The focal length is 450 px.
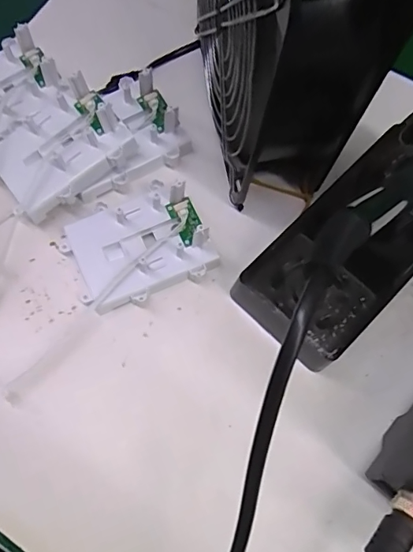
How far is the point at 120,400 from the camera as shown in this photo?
25.3cm

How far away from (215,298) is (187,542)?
5.54 inches

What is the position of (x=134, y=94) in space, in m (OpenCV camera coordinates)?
(-0.050, -0.117, 0.306)

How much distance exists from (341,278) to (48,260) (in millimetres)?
180

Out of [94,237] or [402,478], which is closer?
[402,478]

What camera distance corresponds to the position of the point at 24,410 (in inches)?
9.59

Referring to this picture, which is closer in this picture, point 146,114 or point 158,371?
point 158,371

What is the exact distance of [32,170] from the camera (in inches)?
10.85

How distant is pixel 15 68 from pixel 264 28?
197 millimetres

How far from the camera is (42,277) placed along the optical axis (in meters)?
0.272

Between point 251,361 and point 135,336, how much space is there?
72 mm

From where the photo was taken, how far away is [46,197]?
0.269 meters

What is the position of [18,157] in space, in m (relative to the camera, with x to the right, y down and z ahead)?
(-0.120, -0.074, 0.280)

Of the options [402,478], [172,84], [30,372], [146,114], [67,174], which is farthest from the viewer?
[172,84]

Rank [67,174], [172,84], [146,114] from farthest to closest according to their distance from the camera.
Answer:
[172,84], [146,114], [67,174]

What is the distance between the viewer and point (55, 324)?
0.864 feet

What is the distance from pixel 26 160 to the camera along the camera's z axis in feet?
0.912

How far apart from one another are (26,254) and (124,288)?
0.231ft

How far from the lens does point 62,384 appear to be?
0.823ft

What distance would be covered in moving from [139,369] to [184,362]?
0.091 feet

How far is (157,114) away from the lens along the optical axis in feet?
1.006

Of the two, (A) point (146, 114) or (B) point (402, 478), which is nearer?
(B) point (402, 478)

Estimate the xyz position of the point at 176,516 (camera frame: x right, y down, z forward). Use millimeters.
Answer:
(-17, 134, 235)
